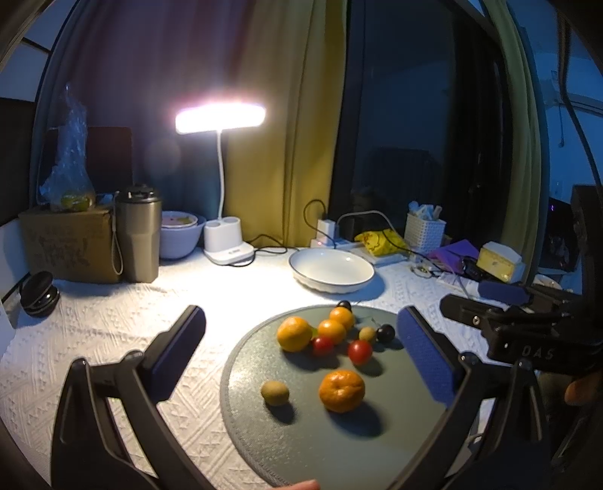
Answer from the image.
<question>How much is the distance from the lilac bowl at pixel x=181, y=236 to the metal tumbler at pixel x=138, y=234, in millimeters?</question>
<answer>I'd say 114 millimeters.</answer>
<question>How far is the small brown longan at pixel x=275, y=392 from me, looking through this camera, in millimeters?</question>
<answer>The depth is 179 millimeters.</answer>
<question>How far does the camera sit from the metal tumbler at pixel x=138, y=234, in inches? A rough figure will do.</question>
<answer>It's about 12 inches away.</answer>
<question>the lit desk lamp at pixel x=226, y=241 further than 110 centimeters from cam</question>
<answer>No.</answer>
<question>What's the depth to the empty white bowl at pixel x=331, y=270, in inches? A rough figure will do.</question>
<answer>20 inches or so.</answer>
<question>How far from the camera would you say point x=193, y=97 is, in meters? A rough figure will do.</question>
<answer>0.42 meters or so.</answer>
